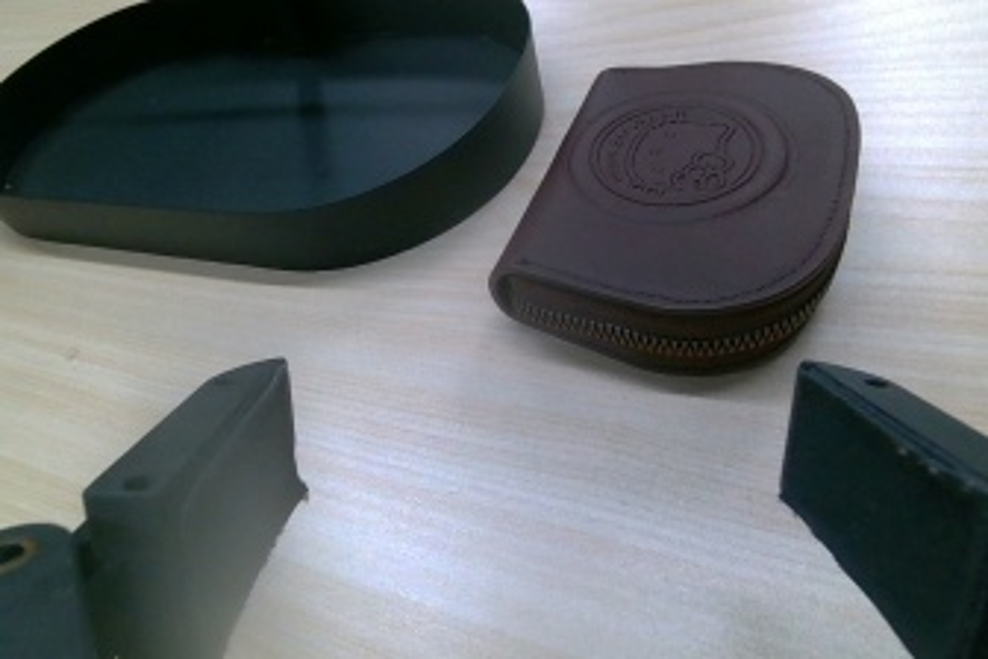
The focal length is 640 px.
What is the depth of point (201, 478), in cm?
6.9
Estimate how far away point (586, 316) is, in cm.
17.1
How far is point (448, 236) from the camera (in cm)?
22.7
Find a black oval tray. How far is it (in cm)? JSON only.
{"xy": [271, 133], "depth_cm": 29.2}
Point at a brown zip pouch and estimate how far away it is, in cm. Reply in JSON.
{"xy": [666, 266], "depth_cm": 16.2}
